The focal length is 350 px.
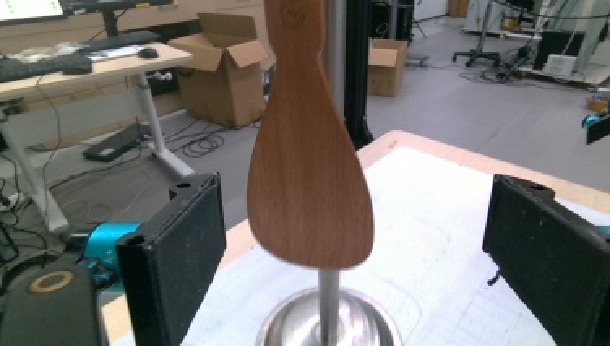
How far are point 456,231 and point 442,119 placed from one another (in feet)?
7.135

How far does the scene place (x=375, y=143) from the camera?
0.772 meters

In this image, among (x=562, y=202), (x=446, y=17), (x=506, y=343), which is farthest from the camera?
(x=446, y=17)

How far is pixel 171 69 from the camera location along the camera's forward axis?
8.404ft

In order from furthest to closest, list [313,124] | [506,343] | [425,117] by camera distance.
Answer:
1. [425,117]
2. [506,343]
3. [313,124]

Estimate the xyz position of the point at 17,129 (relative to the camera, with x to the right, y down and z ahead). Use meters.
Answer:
(-1.246, -0.190, 1.572)

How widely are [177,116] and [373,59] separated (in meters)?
1.570

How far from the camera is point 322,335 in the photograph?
346 millimetres

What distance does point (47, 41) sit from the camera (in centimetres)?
205.3

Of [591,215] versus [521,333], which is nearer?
[521,333]

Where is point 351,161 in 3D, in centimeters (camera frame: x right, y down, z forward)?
(2.1, -0.5, 16.2)

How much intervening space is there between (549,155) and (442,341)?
209.6 centimetres

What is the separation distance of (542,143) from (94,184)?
2.599m

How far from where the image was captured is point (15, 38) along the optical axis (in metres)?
1.927

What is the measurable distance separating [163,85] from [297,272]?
2507 millimetres

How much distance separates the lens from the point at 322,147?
0.524 ft

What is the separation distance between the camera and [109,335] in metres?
0.381

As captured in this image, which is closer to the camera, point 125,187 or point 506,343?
point 506,343

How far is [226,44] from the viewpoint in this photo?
2.470 metres

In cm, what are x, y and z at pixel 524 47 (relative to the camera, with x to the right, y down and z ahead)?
(215.8, -122.7, 335.4)

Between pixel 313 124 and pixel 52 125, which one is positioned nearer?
pixel 313 124

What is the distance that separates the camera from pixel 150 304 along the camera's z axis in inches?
2.56

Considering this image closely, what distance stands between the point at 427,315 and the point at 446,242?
0.428ft
